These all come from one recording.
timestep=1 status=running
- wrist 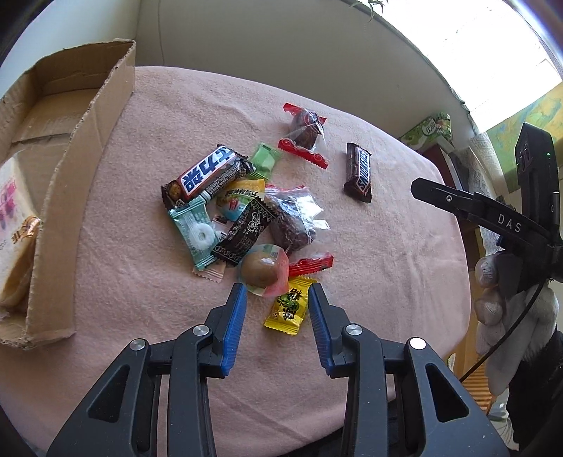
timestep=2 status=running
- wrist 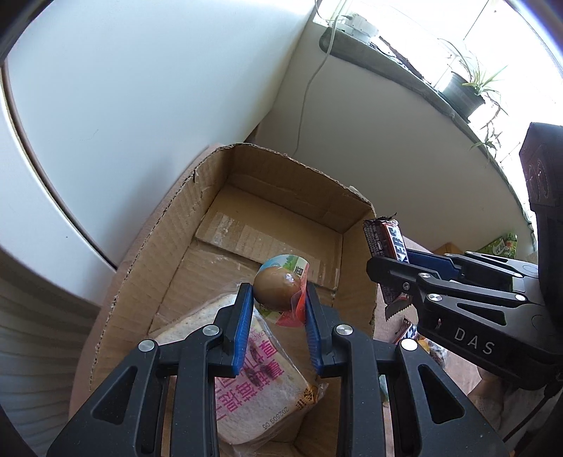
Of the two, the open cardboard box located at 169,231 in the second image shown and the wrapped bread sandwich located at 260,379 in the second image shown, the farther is the open cardboard box.
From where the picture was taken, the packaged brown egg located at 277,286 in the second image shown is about 4.4 in away.
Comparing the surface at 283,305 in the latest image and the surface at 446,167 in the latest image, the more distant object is the surface at 446,167 in the latest image.
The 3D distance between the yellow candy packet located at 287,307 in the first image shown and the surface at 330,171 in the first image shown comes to 6.4 in.
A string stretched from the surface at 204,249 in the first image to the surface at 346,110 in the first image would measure 33.4 in.
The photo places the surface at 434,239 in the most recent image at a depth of 32.0 in.
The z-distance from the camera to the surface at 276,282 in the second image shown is 4.4 in.
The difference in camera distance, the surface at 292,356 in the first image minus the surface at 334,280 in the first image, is -1.6 in.
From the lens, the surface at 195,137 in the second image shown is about 9.2 in away.
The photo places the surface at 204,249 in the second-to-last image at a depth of 5.7 in.
